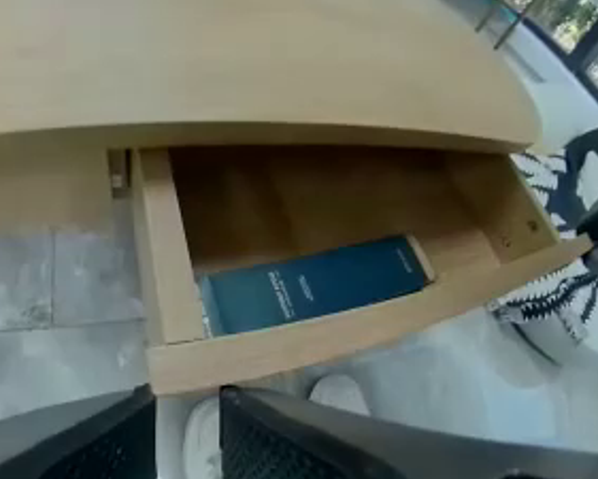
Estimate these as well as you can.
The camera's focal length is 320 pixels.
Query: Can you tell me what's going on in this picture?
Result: A drawer in a light wooden piece of furniture is pulled open, showing a dark teal box inside, with gripper jaws at the bottom edge and someone's pale shoes on the grey floor below.
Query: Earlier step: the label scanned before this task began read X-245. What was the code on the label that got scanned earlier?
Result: It was X-245.
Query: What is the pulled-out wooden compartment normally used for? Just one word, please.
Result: Storage
Query: Give me the depth of the light wooden coffee table @ <86, 47>. I need it in cm. No need to be exact.
Result: Depth: 12 cm.
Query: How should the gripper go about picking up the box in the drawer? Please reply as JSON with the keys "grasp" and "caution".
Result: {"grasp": "close the jaws across the narrow width of the box near its middle", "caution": "squeeze gently so it isn't crushed, and lift it clear of the drawer's sides"}
